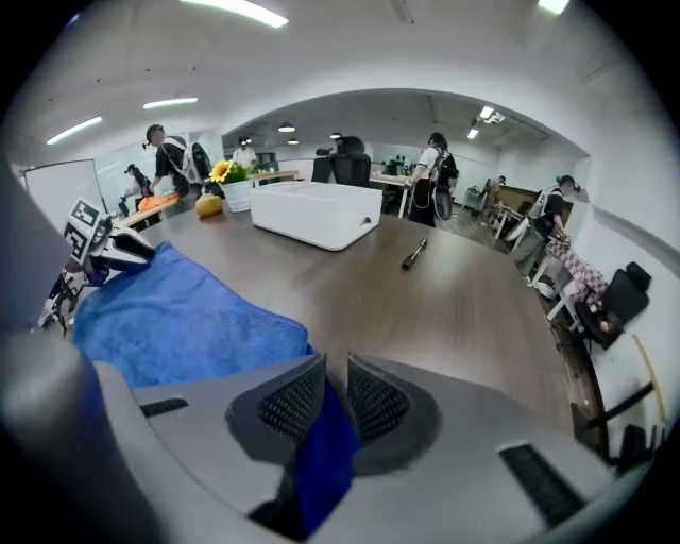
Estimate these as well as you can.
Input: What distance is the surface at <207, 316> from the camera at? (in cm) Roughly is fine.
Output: 14
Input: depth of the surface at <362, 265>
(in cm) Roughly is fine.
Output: 24
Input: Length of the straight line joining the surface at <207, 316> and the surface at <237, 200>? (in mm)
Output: 457
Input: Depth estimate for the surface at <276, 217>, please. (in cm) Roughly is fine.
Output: 30
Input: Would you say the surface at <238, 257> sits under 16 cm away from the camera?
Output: No.
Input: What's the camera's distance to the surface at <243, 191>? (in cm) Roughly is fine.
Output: 44
